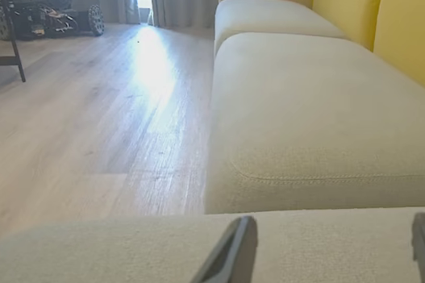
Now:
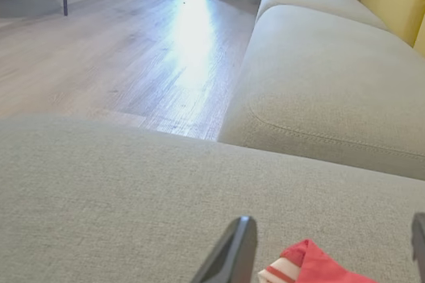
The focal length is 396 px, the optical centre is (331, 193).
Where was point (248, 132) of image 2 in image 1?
[235, 189]
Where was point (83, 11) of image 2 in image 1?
[40, 73]
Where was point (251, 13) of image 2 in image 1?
[206, 39]
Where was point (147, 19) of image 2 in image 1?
[106, 68]
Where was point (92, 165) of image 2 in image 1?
[100, 281]
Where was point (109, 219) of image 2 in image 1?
out of view
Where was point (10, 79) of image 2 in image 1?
out of view
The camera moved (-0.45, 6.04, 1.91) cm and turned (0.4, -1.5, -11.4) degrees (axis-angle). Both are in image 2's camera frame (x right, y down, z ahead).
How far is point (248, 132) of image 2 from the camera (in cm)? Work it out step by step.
In image 1: (235, 189)
Lens distortion: small
With the camera's turn undone = (235, 189) rotated by (-0.4, 1.5, 11.4) degrees = (248, 174)
Disparity in y = 174 - 132 = 42 px
Pixels from centre = 174 - 193 = -19 px
Depth = (focal length × move down - pixels from centre × move ahead) / disparity = (396 × 6.04 - (-19) × 1.91) / 42 = (2391.84 - (-36.29)) / 42 = 2428.13 / 42 = 57.8 cm
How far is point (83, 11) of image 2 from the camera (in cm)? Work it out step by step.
In image 1: (40, 73)
Lens distortion: too large to triangulate
Depth ≈ 192.6 cm
